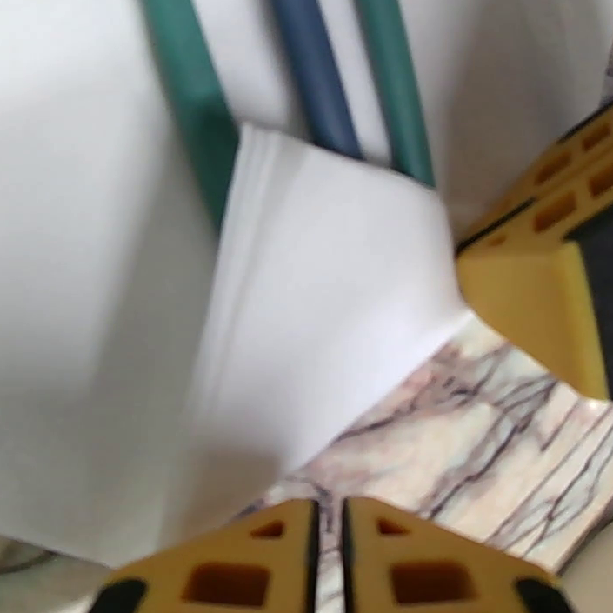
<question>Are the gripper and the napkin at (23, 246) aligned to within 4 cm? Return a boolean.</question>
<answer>False</answer>
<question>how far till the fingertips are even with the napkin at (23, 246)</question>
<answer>That'd be 0.6 cm.</answer>
